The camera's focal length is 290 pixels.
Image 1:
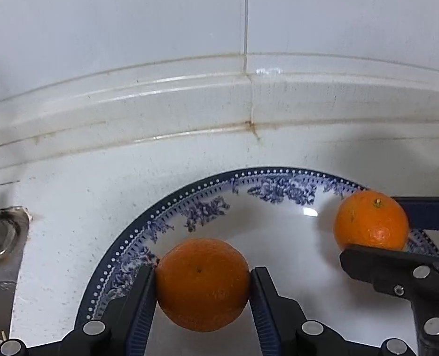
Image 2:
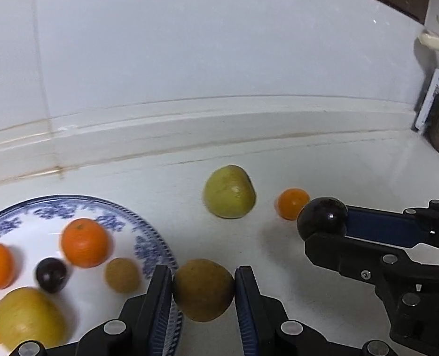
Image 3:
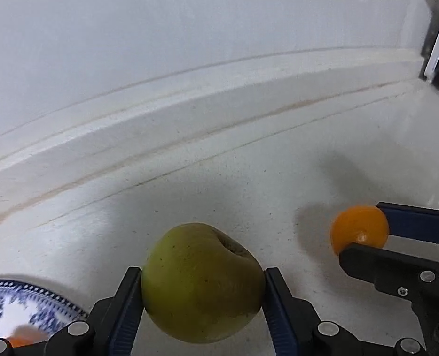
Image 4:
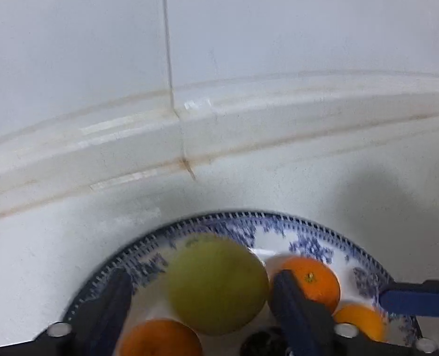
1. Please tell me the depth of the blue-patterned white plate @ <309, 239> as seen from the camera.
0.180 meters
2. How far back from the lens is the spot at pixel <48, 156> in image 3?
0.192 meters
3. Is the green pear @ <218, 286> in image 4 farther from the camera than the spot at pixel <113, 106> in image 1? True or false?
False
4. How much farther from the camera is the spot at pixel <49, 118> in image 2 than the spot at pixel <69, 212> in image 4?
0.079 meters
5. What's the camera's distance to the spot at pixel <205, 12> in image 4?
0.174 meters
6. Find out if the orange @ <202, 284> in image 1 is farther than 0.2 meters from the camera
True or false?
False
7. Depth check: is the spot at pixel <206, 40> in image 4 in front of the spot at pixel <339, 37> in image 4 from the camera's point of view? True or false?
True
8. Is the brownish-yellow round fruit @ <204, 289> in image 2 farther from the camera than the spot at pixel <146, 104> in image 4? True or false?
False
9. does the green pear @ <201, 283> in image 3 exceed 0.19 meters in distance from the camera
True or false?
False
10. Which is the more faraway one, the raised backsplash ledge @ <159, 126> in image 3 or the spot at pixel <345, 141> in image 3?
The spot at pixel <345, 141> in image 3
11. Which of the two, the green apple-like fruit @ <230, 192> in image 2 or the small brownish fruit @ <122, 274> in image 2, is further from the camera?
The green apple-like fruit
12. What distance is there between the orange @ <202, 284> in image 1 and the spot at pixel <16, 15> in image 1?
0.219 meters
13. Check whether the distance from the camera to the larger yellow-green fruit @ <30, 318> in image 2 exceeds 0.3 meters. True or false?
False
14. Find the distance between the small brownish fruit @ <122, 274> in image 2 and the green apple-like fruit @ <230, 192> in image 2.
0.114 meters
